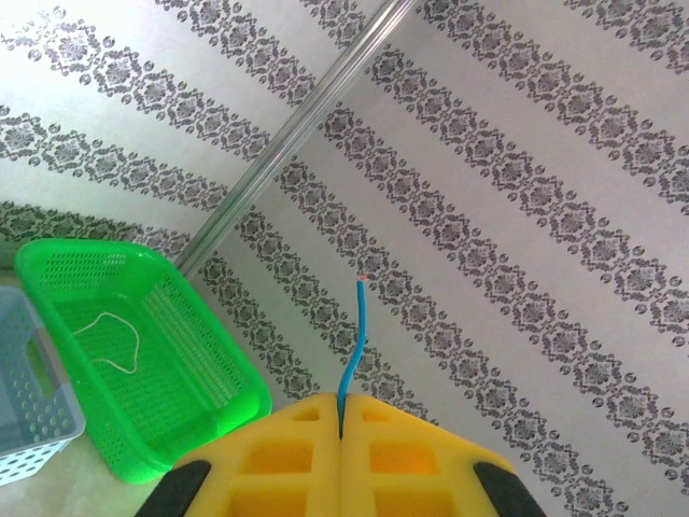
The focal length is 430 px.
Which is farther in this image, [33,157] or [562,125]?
[562,125]

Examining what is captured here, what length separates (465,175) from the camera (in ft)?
2.297

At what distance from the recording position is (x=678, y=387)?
0.567 meters

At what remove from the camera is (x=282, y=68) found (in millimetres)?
714

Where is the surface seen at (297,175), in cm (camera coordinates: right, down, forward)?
(-7.8, -17.2, 83.8)

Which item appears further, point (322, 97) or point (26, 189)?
point (322, 97)

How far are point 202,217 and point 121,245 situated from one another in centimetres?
20.7

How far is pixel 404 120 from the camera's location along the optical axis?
0.750m

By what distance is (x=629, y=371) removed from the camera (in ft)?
1.939

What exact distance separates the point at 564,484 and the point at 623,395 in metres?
0.157

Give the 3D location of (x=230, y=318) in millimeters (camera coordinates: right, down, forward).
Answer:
(-223, 118, 888)

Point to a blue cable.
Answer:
(362,333)

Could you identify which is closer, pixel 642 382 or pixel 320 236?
pixel 642 382

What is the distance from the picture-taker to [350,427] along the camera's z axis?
7.5 centimetres

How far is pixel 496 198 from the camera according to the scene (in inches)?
26.66

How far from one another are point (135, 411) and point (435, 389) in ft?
1.510

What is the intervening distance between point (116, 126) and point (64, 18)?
155mm

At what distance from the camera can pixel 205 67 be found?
62.1 cm
